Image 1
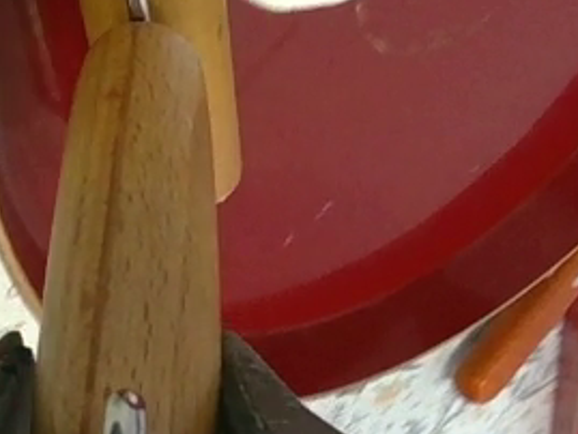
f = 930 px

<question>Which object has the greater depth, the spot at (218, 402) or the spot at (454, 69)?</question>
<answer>That would be the spot at (454, 69).</answer>
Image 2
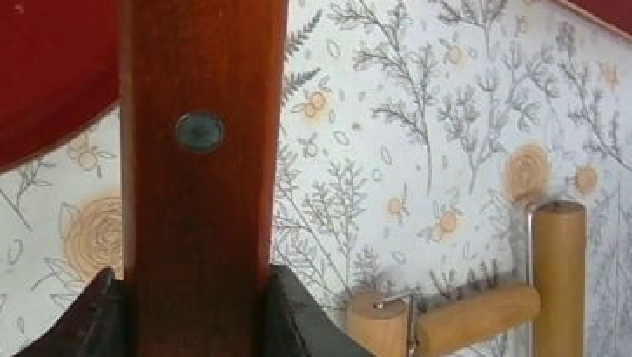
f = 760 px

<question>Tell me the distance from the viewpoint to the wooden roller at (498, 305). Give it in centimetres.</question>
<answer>Approximately 44.5 centimetres.</answer>
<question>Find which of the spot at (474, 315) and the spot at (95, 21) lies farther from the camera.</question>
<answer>I think the spot at (474, 315).</answer>
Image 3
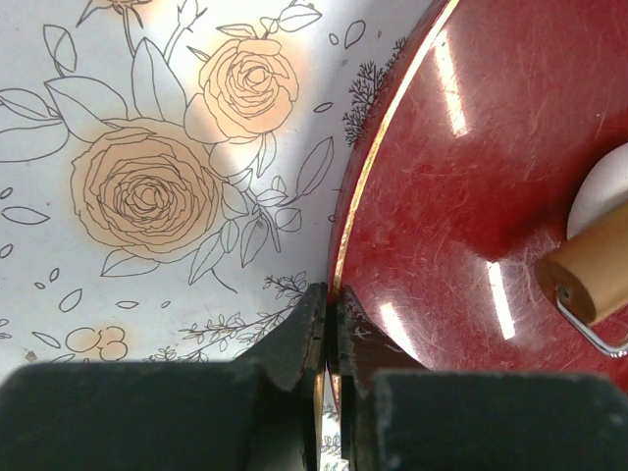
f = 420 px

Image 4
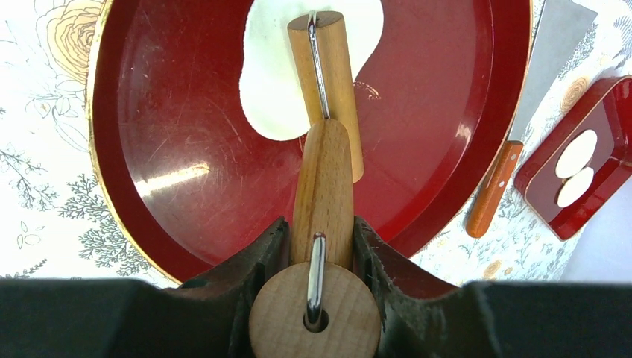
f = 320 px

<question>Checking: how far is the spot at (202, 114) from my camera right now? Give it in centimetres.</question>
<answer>I'd say 18.6 centimetres.</answer>
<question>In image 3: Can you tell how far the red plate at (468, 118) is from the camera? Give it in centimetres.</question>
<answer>I'd estimate 13.5 centimetres.</answer>
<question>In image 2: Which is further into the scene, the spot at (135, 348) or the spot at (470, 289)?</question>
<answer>The spot at (470, 289) is farther.</answer>
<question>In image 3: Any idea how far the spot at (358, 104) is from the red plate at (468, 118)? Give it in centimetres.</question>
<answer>Close to 3.7 centimetres.</answer>
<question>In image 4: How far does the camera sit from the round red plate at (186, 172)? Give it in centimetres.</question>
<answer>19.8 centimetres or so.</answer>
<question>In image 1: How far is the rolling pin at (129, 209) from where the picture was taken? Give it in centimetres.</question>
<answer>About 13.2 centimetres.</answer>
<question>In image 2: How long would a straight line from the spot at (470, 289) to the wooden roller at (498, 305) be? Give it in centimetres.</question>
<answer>Close to 2.5 centimetres.</answer>
